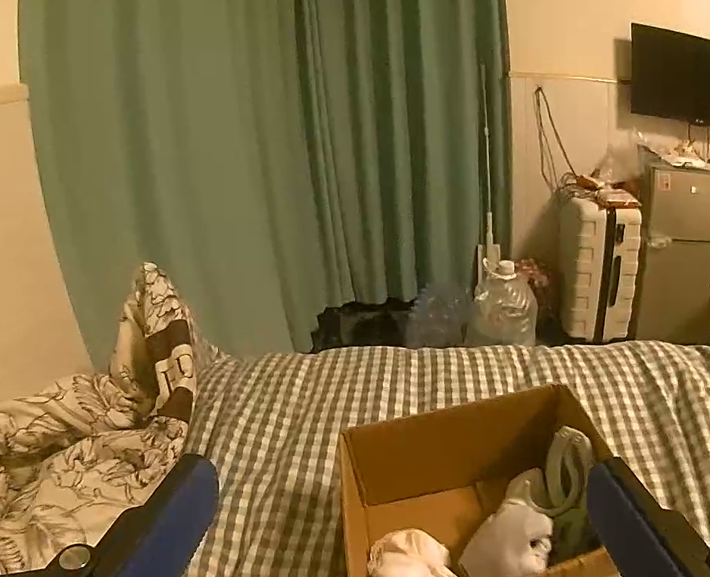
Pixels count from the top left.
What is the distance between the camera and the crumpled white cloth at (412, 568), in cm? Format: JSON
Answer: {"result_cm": 32.4}
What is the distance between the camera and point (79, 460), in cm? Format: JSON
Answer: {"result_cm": 45.3}
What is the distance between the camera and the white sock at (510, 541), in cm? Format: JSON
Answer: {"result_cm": 31.3}
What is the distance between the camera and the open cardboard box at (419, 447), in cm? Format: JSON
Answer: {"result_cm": 41.9}
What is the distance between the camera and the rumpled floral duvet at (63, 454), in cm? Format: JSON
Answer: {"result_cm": 44.9}
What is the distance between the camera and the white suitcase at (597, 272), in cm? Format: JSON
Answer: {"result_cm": 167.1}
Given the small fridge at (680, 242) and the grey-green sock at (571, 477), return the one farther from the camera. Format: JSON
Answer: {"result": "small fridge"}
